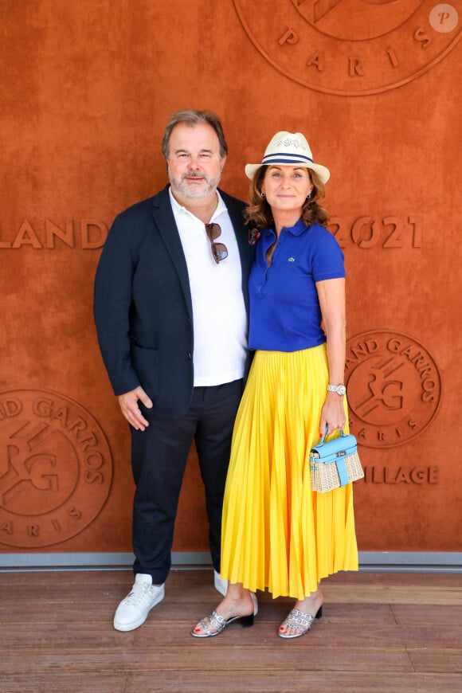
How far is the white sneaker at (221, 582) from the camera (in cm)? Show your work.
Edges: (214, 571), (224, 596)
Real span parallel to the image plane ~ 12.2 cm
Span in pixels = sqrt((224 - 214)**2 + (596 - 571)**2) = 27 px
Focal length ~ 590 px
Distance = focal length * real span / span in pixels = 590 * 12.2 / 27 = 266.6 cm
